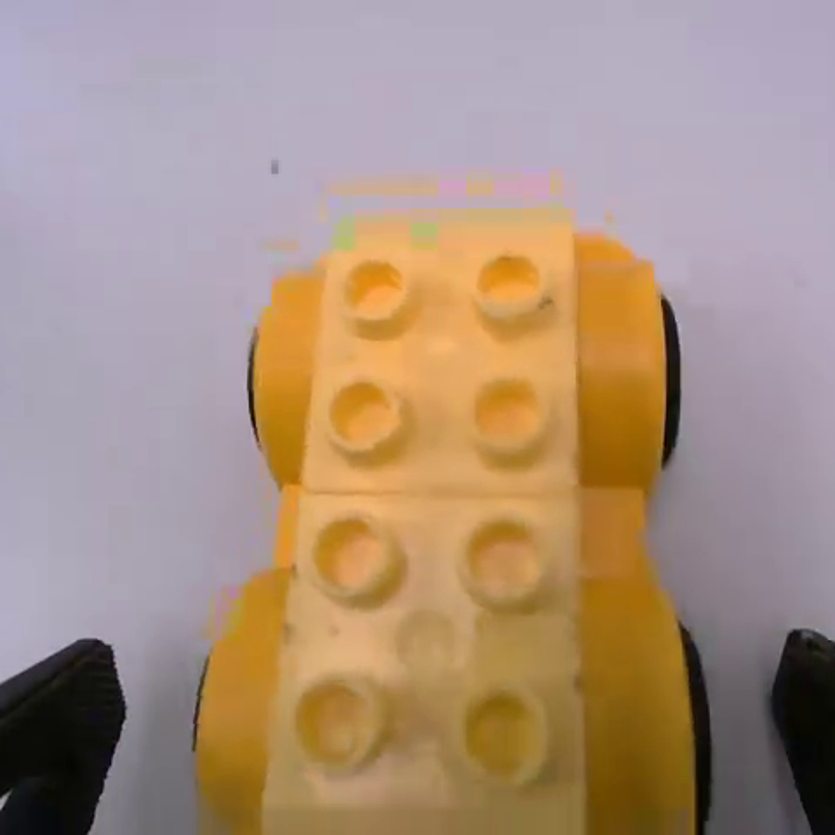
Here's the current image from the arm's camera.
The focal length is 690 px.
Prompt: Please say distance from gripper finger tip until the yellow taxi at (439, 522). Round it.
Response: About 3 cm from the yellow taxi at (439, 522).

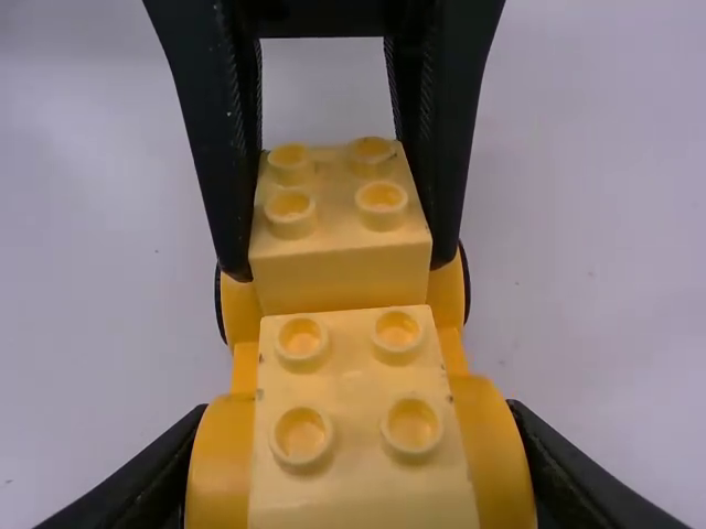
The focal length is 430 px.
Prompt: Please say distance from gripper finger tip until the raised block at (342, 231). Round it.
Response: About 4 cm from the raised block at (342, 231).

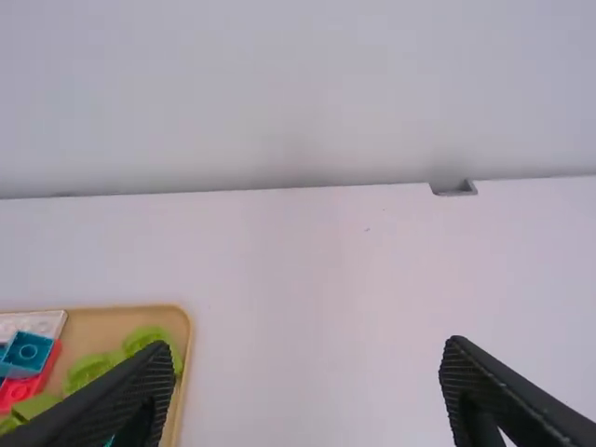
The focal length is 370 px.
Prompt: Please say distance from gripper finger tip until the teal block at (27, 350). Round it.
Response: About 36 cm from the teal block at (27, 350).

